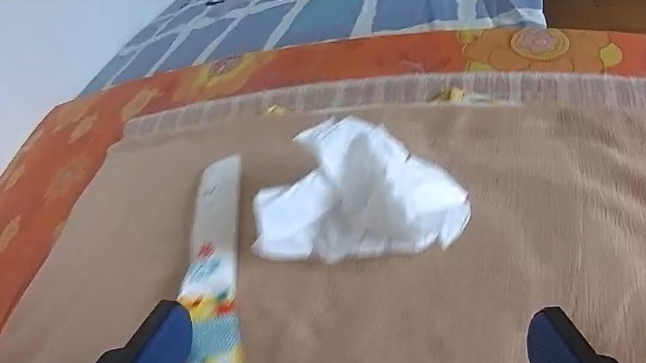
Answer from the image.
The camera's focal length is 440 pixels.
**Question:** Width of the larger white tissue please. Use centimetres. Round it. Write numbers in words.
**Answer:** twelve centimetres

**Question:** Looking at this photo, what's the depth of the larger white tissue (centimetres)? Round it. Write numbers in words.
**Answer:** twenty-six centimetres

